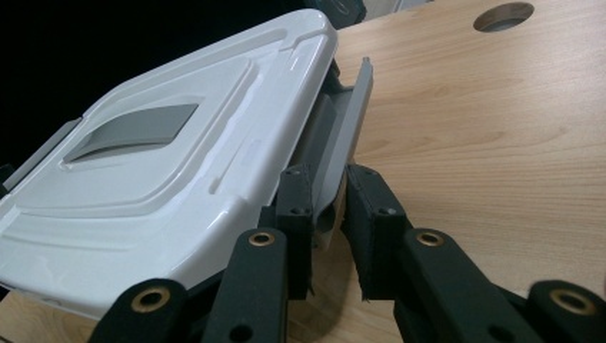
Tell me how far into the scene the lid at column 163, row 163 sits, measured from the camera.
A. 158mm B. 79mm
A.
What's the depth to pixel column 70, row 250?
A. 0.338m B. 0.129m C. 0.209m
B.
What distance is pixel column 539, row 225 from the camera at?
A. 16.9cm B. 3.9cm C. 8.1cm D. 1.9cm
A.
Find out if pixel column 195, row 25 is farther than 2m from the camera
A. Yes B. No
B.
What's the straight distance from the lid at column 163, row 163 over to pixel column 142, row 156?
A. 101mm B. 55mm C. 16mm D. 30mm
D.
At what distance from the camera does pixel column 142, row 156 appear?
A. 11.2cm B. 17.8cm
B.
